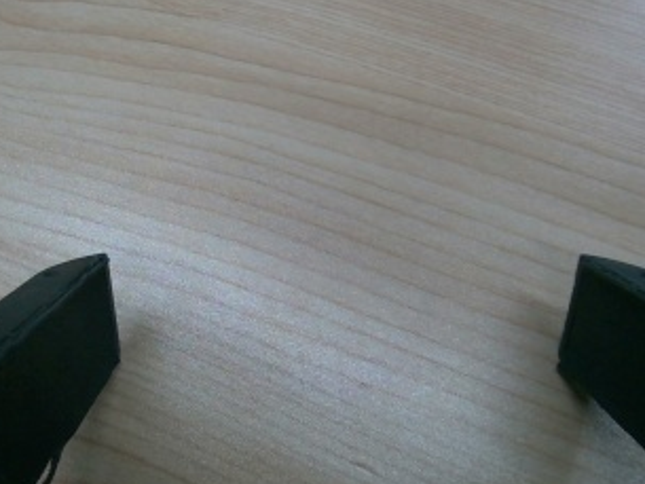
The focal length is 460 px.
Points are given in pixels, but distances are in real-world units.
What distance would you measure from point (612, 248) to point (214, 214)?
0.095 metres

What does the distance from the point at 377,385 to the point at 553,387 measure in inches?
1.42

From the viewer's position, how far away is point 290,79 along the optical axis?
13.1cm

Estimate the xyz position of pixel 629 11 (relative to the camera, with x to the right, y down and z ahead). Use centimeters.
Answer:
(9.6, -7.3, 14.9)

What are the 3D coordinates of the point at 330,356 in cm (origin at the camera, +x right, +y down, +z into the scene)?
(0.2, 2.4, 9.7)

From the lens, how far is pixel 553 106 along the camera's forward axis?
0.130m

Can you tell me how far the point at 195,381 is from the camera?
0.094 metres

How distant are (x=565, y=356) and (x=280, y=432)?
60mm

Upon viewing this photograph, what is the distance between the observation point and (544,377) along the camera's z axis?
0.098 meters

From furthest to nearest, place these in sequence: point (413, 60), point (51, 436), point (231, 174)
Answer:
point (413, 60) → point (231, 174) → point (51, 436)

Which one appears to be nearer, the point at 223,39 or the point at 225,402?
the point at 225,402

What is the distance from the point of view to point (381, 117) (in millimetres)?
126

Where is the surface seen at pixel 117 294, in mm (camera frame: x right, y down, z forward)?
(-46, 12, 101)

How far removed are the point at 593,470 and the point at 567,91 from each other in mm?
98

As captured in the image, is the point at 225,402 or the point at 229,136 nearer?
the point at 225,402

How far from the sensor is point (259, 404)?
0.092 metres

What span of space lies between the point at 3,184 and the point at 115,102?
3.6cm

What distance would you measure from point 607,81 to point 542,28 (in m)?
0.026

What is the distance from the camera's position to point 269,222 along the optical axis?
0.110m

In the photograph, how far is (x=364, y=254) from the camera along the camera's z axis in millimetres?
108

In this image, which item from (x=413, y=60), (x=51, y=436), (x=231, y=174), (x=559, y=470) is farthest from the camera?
(x=413, y=60)

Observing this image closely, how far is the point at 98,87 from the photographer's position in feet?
0.416
